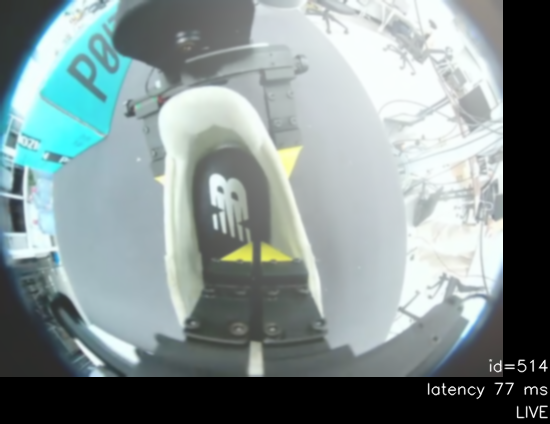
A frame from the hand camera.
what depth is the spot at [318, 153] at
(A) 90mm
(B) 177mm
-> (B)
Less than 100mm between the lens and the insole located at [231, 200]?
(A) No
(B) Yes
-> (A)
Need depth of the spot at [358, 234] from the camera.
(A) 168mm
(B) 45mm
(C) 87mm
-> (A)
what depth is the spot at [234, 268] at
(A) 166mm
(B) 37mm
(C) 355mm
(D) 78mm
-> (D)
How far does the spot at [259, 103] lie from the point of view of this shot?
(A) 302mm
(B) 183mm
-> (B)
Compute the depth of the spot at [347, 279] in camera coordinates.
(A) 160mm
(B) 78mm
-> (A)
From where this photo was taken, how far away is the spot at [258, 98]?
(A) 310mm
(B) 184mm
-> (B)
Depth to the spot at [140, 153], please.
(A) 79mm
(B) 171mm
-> (B)
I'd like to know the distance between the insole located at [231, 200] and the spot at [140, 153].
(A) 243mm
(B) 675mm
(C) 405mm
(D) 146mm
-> (D)
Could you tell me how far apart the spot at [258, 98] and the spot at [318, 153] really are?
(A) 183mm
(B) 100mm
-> (B)
